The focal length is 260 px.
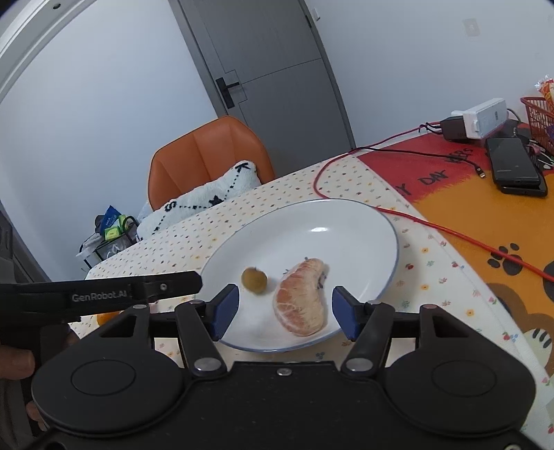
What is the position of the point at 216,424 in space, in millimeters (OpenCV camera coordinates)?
(-13, 37, 38)

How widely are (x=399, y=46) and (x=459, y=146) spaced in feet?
2.30

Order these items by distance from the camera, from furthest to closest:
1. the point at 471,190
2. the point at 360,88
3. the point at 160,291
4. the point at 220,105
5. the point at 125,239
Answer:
1. the point at 125,239
2. the point at 220,105
3. the point at 360,88
4. the point at 471,190
5. the point at 160,291

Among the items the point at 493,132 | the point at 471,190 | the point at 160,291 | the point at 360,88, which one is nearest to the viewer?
the point at 160,291

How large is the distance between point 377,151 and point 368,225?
295mm

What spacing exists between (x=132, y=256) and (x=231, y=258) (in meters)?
0.34

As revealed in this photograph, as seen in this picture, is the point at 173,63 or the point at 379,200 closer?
the point at 379,200

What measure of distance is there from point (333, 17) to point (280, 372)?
1667mm

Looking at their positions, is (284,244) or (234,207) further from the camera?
(234,207)

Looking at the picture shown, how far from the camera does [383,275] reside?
188 mm

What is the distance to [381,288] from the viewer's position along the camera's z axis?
17.4cm

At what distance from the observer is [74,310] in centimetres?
9.7

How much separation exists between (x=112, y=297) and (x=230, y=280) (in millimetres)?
169

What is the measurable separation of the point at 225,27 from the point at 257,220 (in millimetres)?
1742

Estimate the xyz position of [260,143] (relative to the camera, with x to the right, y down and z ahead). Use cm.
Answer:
(-8.3, -29.2, 85.5)

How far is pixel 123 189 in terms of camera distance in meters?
1.78

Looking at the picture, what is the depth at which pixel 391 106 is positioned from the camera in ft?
3.59

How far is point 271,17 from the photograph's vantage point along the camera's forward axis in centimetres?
134.7

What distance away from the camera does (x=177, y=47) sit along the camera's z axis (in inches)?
53.66

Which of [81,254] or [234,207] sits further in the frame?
[81,254]

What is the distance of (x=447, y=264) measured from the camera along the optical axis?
202mm

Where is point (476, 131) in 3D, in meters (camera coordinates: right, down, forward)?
(0.333, -0.169, 0.331)

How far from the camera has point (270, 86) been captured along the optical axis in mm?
1608
